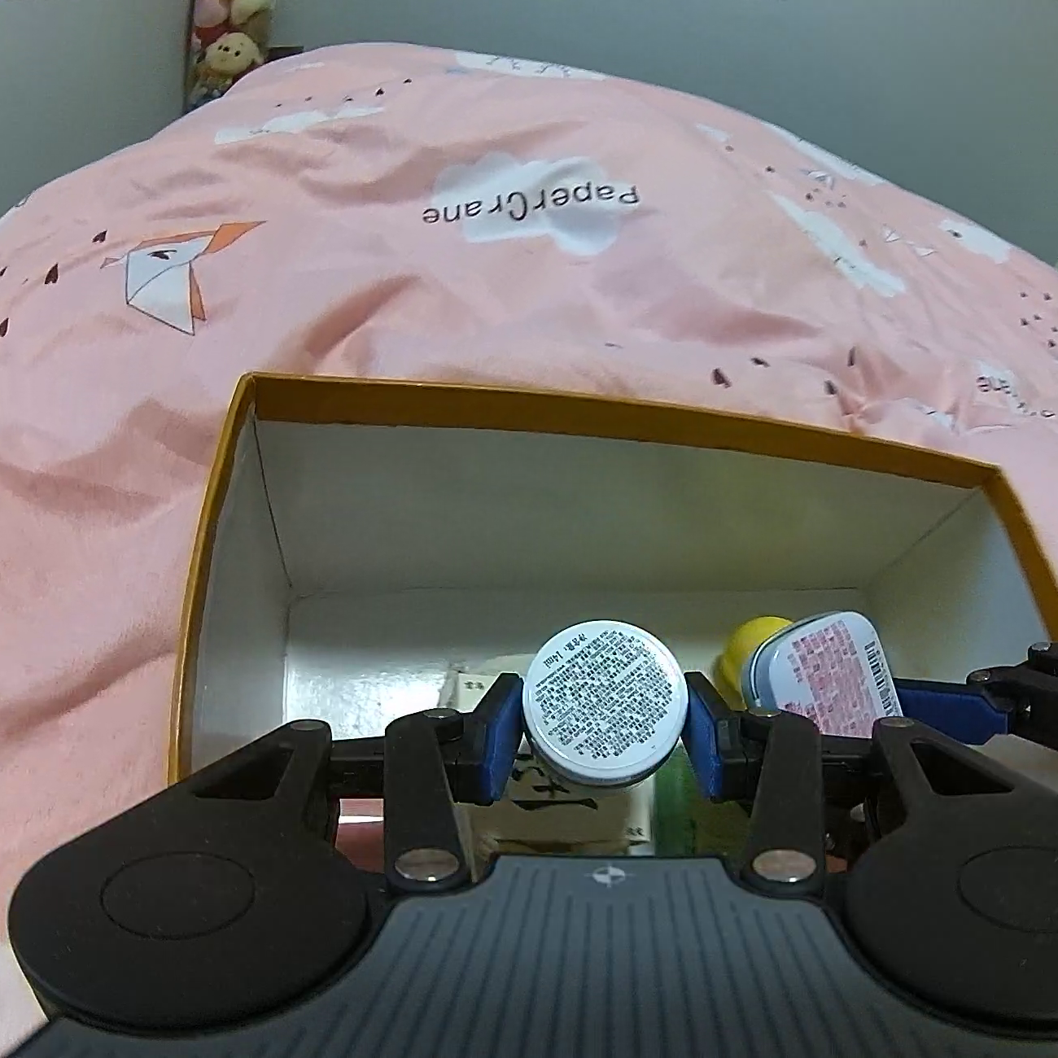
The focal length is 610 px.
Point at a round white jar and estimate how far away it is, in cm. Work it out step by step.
Pixel: (605, 705)
Edges: (527, 674), (682, 726)
Size in pixels = √((682 − 527)² + (726 − 674)²) = 163 px
Actual size ≈ 3.7 cm
Distance from the camera = focal length × actual size ÷ size in pixels = 610 × 3.7 ÷ 163 = 13.8 cm
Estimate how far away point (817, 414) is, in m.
0.336
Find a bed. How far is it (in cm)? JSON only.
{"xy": [524, 269], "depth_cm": 39.7}
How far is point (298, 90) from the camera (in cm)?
55.1
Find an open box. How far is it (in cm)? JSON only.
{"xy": [605, 412], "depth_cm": 17.0}
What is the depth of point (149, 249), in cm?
25.6
